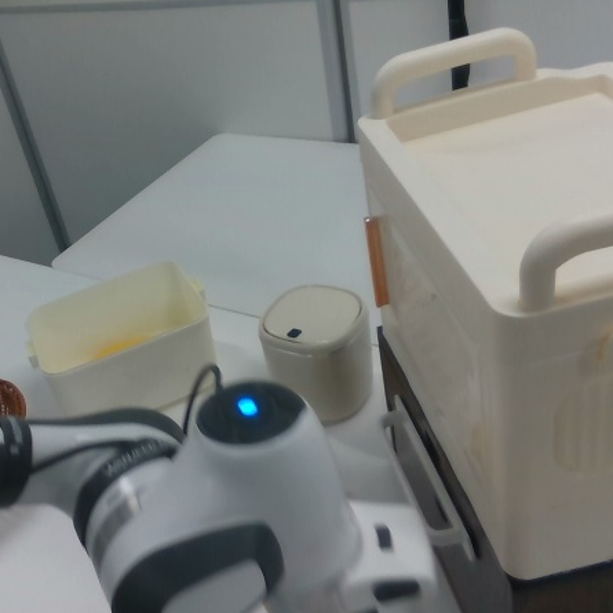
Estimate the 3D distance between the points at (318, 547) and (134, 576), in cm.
12.8
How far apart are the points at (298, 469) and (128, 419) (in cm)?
15.1
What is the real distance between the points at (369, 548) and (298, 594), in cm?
6.1
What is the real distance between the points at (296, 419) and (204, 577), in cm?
11.1
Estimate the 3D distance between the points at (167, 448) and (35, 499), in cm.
10.1
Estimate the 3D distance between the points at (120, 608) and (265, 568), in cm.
9.3
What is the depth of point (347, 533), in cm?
57.4
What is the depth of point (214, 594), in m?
0.52
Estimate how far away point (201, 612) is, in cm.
52.0
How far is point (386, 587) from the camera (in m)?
0.58
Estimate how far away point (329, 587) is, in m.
0.57
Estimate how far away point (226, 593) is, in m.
0.52
